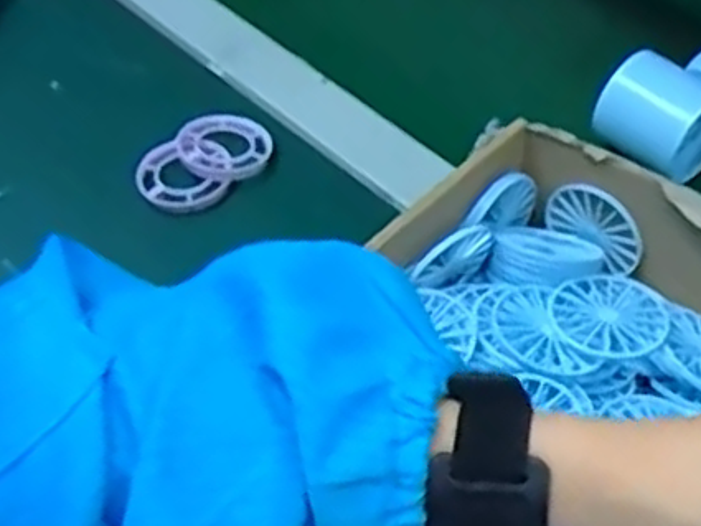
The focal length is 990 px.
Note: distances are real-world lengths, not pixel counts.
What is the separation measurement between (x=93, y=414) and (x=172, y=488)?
0.108 ft

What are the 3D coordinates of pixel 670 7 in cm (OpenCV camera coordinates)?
(36.6, -29.2, 113.1)

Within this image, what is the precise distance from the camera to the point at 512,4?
0.955 m

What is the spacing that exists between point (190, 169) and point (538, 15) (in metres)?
0.552

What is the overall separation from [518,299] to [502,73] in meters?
0.615

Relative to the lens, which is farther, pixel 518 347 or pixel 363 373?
pixel 518 347

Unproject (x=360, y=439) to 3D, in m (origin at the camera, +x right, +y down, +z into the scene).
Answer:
(0.003, 0.050, 0.279)

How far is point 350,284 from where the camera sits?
11.78 inches

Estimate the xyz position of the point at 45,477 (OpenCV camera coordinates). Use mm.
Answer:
(-84, 59, 277)

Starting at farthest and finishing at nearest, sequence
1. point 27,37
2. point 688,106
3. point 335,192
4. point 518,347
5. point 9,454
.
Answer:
point 27,37
point 335,192
point 688,106
point 518,347
point 9,454

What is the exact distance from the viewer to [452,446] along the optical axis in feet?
0.945

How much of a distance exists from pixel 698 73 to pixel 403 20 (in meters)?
0.379

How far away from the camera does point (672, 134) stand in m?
0.502

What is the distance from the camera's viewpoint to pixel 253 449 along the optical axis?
285mm

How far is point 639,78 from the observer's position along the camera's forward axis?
519 mm

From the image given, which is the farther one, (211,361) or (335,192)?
(335,192)

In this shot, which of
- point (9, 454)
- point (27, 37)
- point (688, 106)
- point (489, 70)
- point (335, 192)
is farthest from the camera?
point (489, 70)

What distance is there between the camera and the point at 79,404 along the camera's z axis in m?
0.289

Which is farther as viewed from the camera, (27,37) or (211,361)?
(27,37)

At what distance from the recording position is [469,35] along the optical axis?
37.19 inches

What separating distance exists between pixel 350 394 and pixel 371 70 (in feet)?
2.141

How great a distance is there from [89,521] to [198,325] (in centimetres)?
6.4

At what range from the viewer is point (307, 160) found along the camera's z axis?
56.0 cm
